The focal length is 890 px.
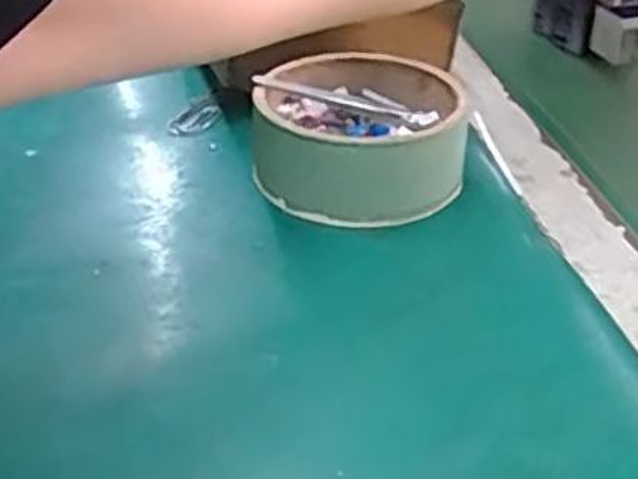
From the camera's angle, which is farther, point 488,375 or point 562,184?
point 562,184

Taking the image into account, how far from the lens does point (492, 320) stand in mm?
417

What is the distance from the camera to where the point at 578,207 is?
0.509m

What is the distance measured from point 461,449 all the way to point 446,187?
0.711ft

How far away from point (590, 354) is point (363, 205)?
0.671 ft

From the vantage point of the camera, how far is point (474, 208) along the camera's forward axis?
50.0cm

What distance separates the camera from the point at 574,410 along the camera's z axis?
1.171ft

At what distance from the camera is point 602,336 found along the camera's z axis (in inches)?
15.37

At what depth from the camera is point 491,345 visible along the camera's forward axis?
1.322 ft

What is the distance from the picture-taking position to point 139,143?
57.5 cm

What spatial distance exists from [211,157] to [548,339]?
0.856 feet

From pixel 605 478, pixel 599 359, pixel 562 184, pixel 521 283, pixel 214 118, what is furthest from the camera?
pixel 214 118

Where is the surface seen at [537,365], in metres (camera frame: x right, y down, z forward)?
(0.094, 0.054, 0.382)

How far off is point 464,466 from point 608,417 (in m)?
0.061

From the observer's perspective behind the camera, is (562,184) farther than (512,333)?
Yes

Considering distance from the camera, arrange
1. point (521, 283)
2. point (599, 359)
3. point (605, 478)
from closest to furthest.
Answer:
point (605, 478) → point (599, 359) → point (521, 283)

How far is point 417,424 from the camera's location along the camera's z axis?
36.5cm

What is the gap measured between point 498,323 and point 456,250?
6.7cm

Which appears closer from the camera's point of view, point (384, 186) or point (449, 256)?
point (449, 256)

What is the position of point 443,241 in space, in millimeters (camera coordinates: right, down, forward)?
(67, 1, 478)

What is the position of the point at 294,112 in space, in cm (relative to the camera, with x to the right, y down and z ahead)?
(-1.5, -7.7, 54.3)

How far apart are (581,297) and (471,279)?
0.055 metres

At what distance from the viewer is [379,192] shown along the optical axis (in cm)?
54.8
